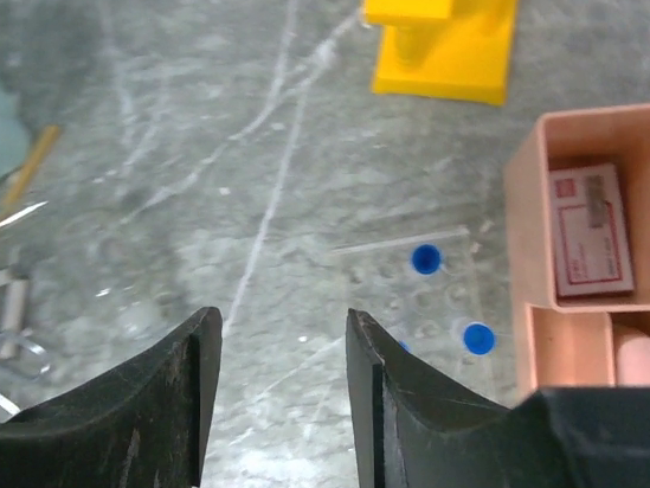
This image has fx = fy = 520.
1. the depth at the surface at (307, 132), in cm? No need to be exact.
33cm
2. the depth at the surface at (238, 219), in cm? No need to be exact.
33cm
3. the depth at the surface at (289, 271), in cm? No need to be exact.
33cm
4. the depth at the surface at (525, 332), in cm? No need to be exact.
27cm
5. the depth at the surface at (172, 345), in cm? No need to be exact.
11cm
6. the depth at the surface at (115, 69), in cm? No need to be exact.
36cm
